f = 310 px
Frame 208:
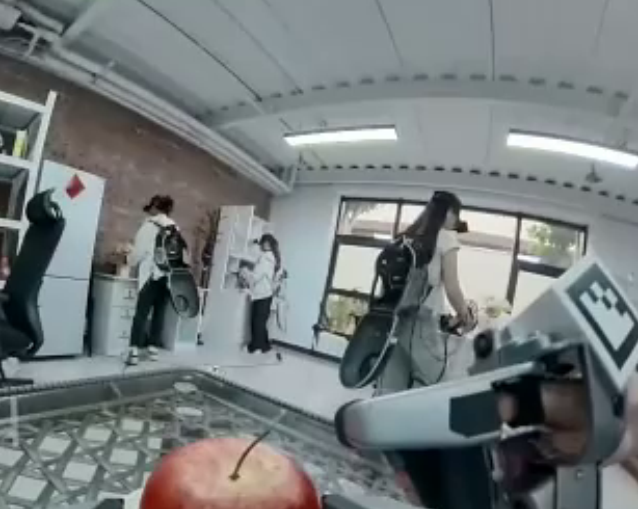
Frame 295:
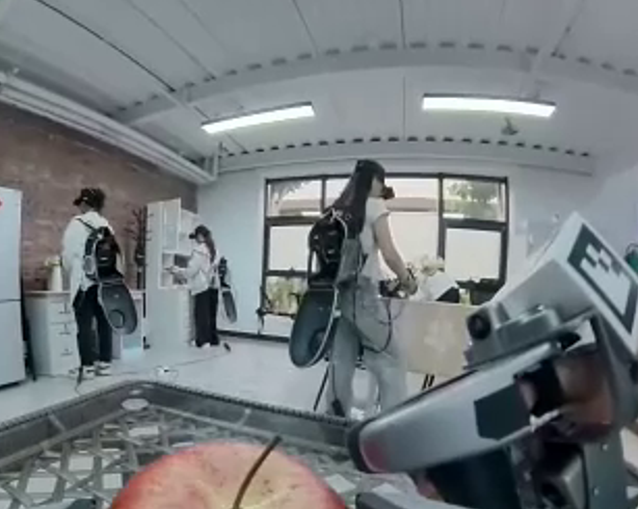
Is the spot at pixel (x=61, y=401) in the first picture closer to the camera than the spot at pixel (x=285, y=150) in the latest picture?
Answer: yes
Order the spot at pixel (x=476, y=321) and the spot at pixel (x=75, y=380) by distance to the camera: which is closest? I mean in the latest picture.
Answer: the spot at pixel (x=476, y=321)
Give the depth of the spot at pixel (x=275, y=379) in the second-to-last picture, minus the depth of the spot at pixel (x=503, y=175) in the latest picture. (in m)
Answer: -1.69 metres
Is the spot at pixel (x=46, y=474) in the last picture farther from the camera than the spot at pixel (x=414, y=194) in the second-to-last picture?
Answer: no
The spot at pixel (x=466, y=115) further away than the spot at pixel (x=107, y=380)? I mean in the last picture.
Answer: yes
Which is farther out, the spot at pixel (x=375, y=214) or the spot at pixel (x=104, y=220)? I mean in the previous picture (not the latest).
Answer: the spot at pixel (x=375, y=214)
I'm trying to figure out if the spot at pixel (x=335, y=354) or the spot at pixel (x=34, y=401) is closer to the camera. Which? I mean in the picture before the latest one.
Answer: the spot at pixel (x=34, y=401)
